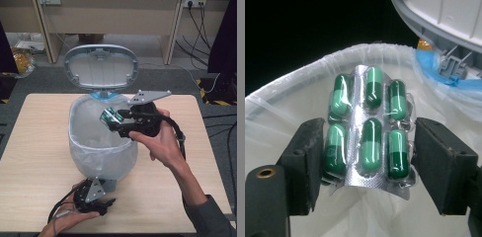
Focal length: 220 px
Of the two, the blister pack at (367, 131) and the surface at (331, 40), the one nearest the camera is the blister pack at (367, 131).
The straight-line distance between the blister pack at (367, 131) and the surface at (465, 121) is 13.3 cm.
Seen from the camera, the surface at (303, 169) lies at a depth of 7.0 cm.
Along the camera's viewing axis, the surface at (465, 121) is 19.3 cm out.
Measured from the camera, the surface at (359, 53) is 22.8 cm away.
